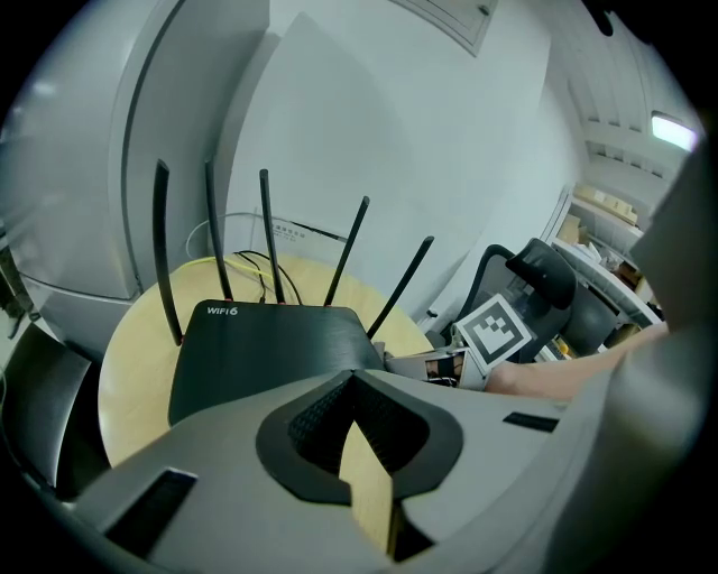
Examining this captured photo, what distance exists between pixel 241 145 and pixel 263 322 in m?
0.463

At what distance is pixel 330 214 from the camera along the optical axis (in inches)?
18.99

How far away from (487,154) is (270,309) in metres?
0.823

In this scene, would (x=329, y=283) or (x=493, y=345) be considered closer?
(x=493, y=345)

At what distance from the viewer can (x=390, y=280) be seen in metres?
0.676

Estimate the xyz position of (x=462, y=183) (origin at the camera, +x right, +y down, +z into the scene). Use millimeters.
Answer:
(378, -359, 495)

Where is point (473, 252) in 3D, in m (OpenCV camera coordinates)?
(0.571, -0.150, 0.724)

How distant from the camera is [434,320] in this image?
121.9cm

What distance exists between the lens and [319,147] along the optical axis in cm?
37.0

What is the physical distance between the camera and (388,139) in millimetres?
387

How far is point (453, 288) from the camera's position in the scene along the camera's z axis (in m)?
0.850

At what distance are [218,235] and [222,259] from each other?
0.033 m

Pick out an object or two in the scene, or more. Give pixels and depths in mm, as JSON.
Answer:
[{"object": "router", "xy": [258, 353], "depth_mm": 170}]

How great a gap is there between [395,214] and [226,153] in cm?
53.7

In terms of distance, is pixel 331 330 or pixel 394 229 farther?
pixel 394 229

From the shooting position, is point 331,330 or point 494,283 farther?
point 494,283

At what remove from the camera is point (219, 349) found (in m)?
0.151

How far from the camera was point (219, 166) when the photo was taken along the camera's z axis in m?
0.336
